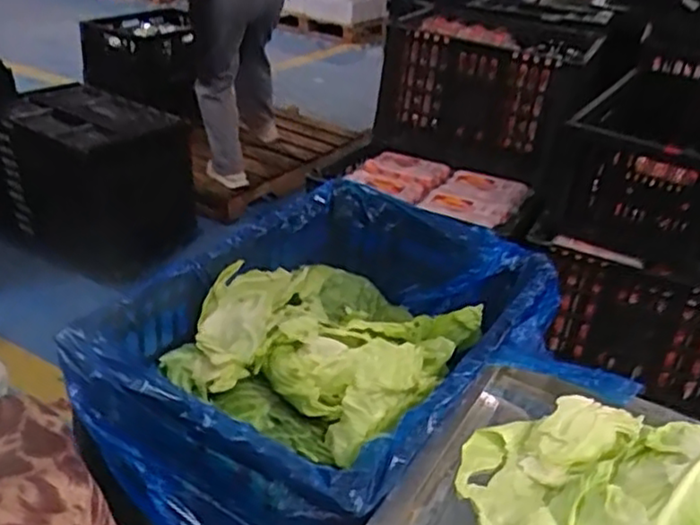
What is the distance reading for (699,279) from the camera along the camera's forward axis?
1.22 m

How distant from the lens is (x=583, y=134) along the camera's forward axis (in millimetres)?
1260

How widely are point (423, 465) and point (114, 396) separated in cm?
26.8

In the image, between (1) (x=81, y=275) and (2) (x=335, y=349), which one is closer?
(2) (x=335, y=349)

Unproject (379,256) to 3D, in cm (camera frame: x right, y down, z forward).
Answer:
(4.1, -0.8, 96.9)

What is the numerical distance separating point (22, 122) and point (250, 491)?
1.84 meters

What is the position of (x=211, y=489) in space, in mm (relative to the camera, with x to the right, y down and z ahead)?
(-114, 186, 569)

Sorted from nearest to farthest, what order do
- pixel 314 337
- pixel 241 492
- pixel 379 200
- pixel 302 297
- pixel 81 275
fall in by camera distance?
pixel 241 492 → pixel 314 337 → pixel 302 297 → pixel 379 200 → pixel 81 275

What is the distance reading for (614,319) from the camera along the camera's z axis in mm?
1329

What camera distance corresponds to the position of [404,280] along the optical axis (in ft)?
3.08

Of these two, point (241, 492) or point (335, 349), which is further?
point (335, 349)

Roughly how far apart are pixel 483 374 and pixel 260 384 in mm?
236

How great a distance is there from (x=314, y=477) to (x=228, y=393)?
0.23m

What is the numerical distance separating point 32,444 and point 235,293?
0.50 metres

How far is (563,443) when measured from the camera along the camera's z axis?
0.56m

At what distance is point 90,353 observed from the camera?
60.9cm

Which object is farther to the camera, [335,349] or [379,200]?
[379,200]

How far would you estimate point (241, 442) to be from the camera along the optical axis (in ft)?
1.77

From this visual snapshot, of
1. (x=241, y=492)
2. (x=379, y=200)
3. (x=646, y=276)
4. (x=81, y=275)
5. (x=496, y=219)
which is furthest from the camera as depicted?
(x=81, y=275)

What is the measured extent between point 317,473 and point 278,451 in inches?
1.37

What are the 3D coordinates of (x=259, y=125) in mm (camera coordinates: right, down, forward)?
(-376, -568, 2886)

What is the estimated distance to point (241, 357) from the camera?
0.72 metres

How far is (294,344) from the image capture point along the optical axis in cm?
72.5
